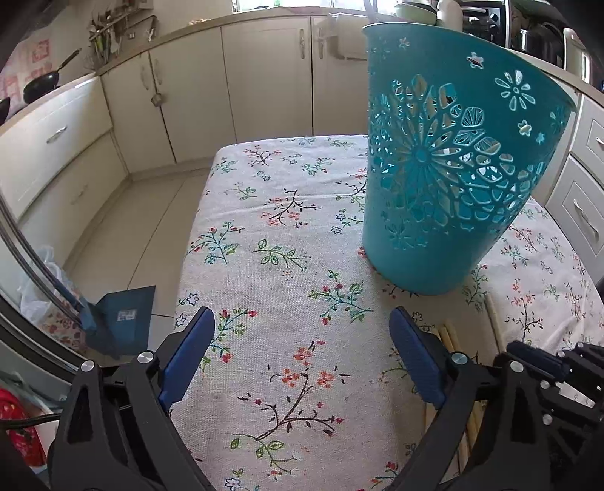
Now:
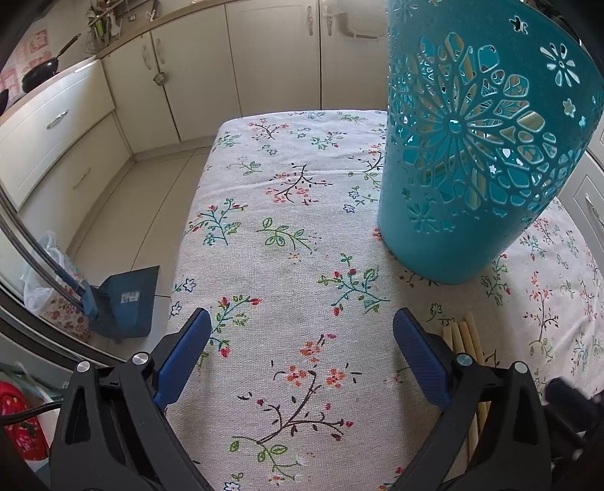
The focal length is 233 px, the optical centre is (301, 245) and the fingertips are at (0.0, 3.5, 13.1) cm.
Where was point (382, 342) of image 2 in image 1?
[367, 347]
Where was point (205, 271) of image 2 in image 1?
[207, 287]
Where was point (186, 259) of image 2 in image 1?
[189, 276]
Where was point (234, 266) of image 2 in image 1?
[233, 282]
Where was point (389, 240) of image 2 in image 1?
[371, 257]
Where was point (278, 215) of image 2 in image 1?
[272, 237]
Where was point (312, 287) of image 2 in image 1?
[303, 300]
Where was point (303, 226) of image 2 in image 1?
[294, 247]
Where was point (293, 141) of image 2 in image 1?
[285, 167]
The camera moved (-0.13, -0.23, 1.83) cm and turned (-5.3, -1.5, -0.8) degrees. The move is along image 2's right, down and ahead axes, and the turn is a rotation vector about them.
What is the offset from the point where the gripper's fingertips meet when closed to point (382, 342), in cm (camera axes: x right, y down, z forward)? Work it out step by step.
Match in image 1: (367, 347)
Lens distortion: noticeable, but triangulation still works here
With the camera's turn undone = (367, 347) rotated by (5.3, 1.5, 0.8) degrees = (370, 324)
Parallax in y = 324 - 342 = -18 px
Pixels from centre = 324 - 245 = 79 px
Depth = (focal length × move down - pixels from centre × move ahead) / parallax = (233 × (-0.23) - 79 × 1.83) / (-18) = (-53.59 - 144.57) / (-18) = -198.16 / (-18) = 11.0 cm
Right of the camera ≈ 4.3 cm
Down from the camera ≈ 5.1 cm
From the fingertips = (right, down, depth) - fingertips = (4.3, 5.1, 11.0) - (0.0, 3.5, 13.1) = (4.3, 1.6, -2.1) cm
Would the fingertips close on that exact spot? maybe
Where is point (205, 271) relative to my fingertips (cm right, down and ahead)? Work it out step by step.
Match in image 1: (207, 287)
Lens distortion: too large to triangulate
Estimated depth ≈ 14.3 cm
Right of the camera ≈ -6.3 cm
Down from the camera ≈ 1.7 cm
From the fingertips = (right, down, depth) - fingertips = (-6.3, 1.7, 14.3) - (0.0, 3.5, 13.1) = (-6.3, -1.8, 1.2) cm
Would the fingertips close on that exact spot? no
